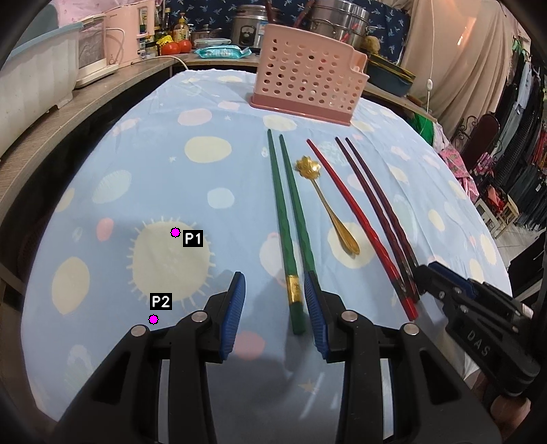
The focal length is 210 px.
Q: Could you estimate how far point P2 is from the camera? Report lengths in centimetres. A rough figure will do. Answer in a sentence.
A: From the lens, point P2 is about 11 cm away.
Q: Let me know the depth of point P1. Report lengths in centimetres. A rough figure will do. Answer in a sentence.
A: Relative to the camera, point P1 sits at a depth of 15 cm.
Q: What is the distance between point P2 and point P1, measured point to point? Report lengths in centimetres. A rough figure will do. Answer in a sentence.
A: The 3D distance between point P2 and point P1 comes to 7 cm.
